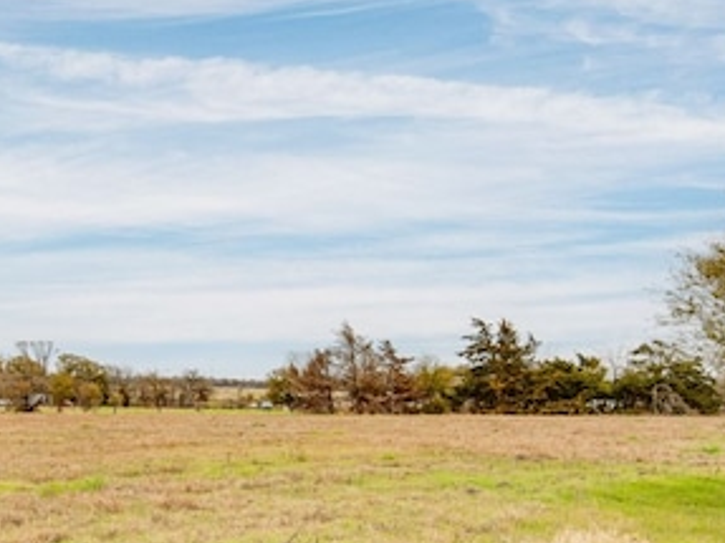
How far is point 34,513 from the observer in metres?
12.7

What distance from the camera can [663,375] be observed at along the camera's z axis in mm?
70219

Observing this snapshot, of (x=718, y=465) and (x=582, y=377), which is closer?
(x=718, y=465)

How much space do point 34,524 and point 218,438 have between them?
23.2 metres

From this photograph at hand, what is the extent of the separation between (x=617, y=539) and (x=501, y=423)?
42317 millimetres

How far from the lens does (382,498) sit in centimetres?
1609

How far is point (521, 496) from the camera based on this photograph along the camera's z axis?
17.0m

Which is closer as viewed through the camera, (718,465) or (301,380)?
(718,465)

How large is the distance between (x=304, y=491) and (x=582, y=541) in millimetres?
7446

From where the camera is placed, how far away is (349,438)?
116 feet

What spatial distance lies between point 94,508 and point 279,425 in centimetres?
3579

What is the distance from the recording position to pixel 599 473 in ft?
72.8

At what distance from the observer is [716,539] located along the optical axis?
1278 cm

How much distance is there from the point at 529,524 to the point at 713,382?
7.15 meters

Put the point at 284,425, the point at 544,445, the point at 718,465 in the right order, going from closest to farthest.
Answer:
the point at 718,465 → the point at 544,445 → the point at 284,425

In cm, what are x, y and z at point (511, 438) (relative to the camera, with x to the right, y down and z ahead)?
(653, 777, 3720)

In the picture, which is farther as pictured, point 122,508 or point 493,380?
point 493,380

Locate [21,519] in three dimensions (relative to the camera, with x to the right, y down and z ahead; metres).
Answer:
(-5.83, 4.27, 12.20)

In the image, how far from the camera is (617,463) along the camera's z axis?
83.7 feet

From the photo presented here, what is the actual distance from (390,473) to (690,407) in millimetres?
57190

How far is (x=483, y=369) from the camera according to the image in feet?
248

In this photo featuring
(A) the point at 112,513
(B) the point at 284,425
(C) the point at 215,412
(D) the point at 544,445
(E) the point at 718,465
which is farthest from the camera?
(C) the point at 215,412

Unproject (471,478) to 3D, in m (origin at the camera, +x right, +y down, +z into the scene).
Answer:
(2.60, 5.26, 20.09)
